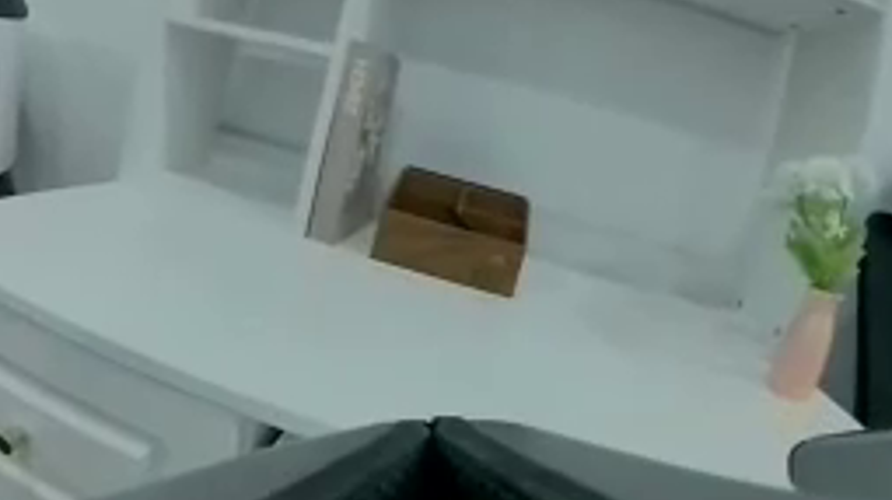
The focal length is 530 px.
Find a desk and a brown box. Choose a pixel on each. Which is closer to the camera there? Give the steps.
Desk: pixel (260, 312), depth ≈ 44.1 cm
Brown box: pixel (456, 229), depth ≈ 65.8 cm
Depths: 44.1 < 65.8
Answer: desk
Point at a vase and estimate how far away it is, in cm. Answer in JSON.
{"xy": [813, 319], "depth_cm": 51.4}
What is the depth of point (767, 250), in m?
0.77
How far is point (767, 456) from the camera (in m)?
0.39
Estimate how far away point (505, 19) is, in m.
0.85
